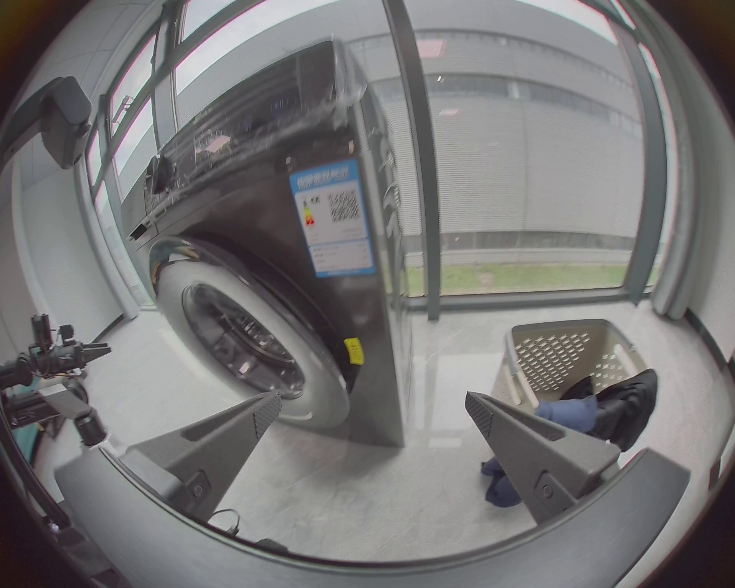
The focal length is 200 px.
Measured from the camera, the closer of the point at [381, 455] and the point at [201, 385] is the point at [381, 455].
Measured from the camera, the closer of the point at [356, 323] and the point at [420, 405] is the point at [356, 323].
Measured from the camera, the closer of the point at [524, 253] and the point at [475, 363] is the point at [475, 363].
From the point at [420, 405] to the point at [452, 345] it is 33.1 centimeters.
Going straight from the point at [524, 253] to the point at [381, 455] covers 112.6 centimeters.
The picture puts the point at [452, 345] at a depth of 85.0 centimeters.
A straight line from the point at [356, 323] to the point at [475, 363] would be 71.5 centimeters long.
